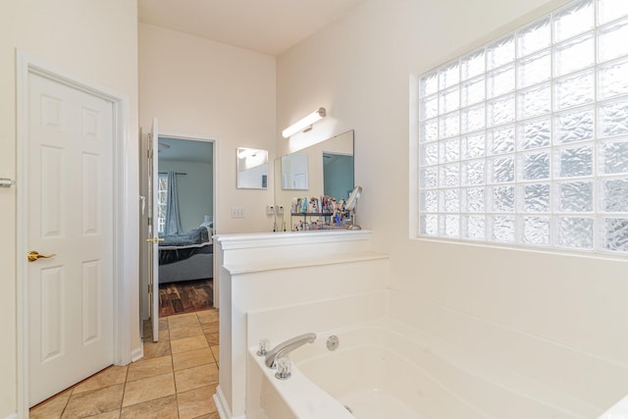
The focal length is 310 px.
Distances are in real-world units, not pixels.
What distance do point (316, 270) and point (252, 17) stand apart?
240 centimetres

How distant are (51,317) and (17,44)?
154 centimetres

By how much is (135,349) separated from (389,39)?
2.92m

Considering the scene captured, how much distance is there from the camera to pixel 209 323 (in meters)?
3.04

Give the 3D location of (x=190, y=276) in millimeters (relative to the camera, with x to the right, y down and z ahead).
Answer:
(-1817, 984, 4547)

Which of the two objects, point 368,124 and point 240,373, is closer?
point 240,373

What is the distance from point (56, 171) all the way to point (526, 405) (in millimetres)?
2732

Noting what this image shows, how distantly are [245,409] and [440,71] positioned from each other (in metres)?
2.21

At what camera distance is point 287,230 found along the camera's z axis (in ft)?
10.8

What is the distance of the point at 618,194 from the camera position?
1193 millimetres

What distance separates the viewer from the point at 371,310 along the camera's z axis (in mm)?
2023

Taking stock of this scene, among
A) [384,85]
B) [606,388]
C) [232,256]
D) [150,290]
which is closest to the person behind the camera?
[606,388]

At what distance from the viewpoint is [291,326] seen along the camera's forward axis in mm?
1730

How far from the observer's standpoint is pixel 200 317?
3.20 metres

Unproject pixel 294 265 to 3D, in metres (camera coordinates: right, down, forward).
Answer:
(-0.11, 0.32, 1.78)

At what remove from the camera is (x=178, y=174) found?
7398 millimetres

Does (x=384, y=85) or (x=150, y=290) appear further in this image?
(x=150, y=290)

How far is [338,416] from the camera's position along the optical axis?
1.07 metres

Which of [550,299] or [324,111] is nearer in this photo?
[550,299]

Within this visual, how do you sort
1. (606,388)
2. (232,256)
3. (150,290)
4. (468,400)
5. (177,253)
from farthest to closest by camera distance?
1. (177,253)
2. (150,290)
3. (232,256)
4. (468,400)
5. (606,388)

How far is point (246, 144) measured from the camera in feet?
11.5

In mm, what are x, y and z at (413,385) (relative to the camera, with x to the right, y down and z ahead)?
(526, 927, 1627)

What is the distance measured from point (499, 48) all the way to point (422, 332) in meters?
1.62
